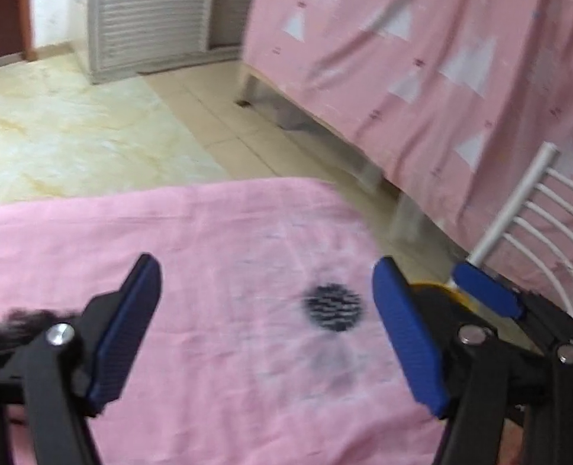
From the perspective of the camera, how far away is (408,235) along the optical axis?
1410 mm

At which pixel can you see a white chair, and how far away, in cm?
(514,204), 54.7 cm

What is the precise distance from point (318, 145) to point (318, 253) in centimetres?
149.0

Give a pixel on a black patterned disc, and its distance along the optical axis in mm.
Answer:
(333, 307), 315 mm

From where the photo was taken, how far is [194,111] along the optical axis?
71.01 inches

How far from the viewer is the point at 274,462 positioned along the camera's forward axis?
0.700ft

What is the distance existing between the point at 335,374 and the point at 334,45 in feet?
4.607

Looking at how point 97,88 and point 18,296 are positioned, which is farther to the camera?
point 97,88

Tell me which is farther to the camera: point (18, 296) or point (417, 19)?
point (417, 19)

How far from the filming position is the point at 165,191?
0.356 metres

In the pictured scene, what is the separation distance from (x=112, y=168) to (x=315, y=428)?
144.2 centimetres

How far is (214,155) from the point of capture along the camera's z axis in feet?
5.272

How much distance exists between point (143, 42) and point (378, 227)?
1663 mm

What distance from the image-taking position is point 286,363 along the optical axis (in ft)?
0.891

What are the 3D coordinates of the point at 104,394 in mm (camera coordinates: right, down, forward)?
(-38, 37, 67)

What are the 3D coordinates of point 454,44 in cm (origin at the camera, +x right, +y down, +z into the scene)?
(61.2, -64.0, 107.2)

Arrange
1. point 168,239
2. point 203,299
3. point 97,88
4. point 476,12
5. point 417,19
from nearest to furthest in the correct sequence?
point 203,299
point 168,239
point 476,12
point 417,19
point 97,88

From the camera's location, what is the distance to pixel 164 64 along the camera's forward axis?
2.004 metres

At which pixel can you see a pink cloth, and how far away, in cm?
[202,227], 34.1 cm

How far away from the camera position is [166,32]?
185.9 centimetres
